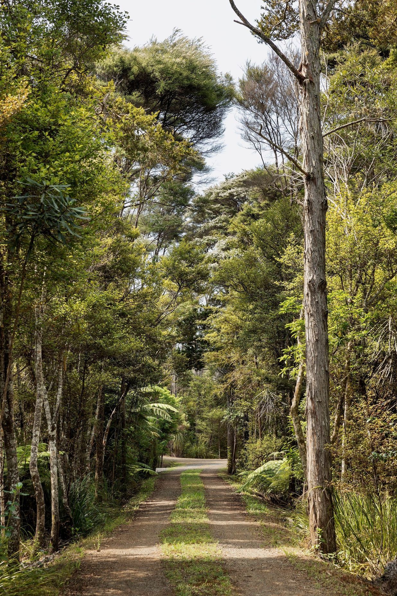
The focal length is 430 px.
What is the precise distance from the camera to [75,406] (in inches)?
411

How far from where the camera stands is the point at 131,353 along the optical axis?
465 inches

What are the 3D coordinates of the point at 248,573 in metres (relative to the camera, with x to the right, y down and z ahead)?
(0.65, 3.59, 5.65)

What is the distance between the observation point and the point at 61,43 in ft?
21.6

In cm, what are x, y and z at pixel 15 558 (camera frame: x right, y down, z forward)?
(-216, 308, 513)

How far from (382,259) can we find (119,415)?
9.33m

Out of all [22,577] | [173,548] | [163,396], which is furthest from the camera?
[163,396]

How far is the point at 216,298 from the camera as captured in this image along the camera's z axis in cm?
1906

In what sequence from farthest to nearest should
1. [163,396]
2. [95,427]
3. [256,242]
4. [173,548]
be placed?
1. [163,396]
2. [256,242]
3. [95,427]
4. [173,548]

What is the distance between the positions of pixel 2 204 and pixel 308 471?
5451mm

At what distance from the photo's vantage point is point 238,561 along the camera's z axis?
615cm

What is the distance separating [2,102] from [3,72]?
2.57 ft

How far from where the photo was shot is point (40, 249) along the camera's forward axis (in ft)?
17.1

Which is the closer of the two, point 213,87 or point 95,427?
point 95,427

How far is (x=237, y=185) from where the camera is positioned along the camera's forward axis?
2383 centimetres

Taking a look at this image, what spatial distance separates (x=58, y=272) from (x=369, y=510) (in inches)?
212

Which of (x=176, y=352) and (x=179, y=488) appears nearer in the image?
(x=179, y=488)

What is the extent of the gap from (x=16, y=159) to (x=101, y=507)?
9.16 meters

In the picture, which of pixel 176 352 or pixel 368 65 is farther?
pixel 176 352

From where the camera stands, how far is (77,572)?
18.2 ft

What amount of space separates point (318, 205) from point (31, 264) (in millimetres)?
4292

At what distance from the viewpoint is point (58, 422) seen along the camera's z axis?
32.6 feet

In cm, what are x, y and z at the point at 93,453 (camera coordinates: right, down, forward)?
(-343, 510, 1417)
